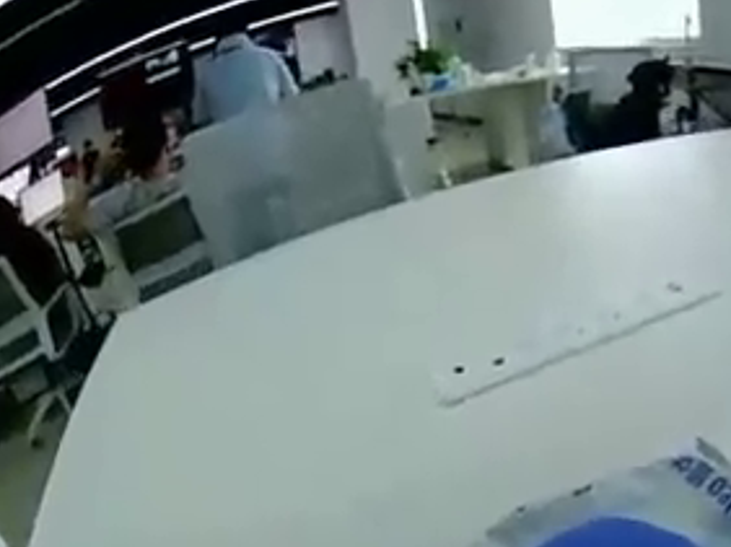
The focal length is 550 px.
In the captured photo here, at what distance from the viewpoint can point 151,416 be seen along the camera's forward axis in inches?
22.41

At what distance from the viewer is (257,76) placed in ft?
7.813

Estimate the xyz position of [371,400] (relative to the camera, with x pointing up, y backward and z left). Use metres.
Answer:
(-0.106, -0.461, -0.004)

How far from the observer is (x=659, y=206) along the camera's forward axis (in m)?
0.691

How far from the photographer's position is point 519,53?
4.680 meters

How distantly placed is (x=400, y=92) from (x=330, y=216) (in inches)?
98.45

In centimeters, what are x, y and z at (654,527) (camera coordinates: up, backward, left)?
(-13.5, -23.9, -14.8)

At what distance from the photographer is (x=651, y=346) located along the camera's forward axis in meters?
0.405

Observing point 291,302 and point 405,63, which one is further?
point 405,63

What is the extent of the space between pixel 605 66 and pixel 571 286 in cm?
255.0

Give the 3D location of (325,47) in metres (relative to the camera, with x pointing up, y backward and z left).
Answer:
(2.531, -5.935, 0.628)

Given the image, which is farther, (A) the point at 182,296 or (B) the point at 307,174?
(B) the point at 307,174

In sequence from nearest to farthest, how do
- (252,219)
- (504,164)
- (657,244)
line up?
(657,244), (252,219), (504,164)

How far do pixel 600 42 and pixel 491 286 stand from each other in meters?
3.749

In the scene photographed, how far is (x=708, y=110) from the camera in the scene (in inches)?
98.13

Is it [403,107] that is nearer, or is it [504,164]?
[403,107]

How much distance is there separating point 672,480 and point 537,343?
0.206 meters

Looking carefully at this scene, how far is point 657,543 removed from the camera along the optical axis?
9.05 inches

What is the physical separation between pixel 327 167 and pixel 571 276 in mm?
755

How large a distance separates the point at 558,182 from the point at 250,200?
25.50 inches

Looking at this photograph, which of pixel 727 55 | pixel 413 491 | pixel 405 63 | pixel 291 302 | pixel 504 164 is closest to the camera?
pixel 413 491

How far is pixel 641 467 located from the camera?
0.924 ft

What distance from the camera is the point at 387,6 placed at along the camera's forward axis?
529.6 centimetres
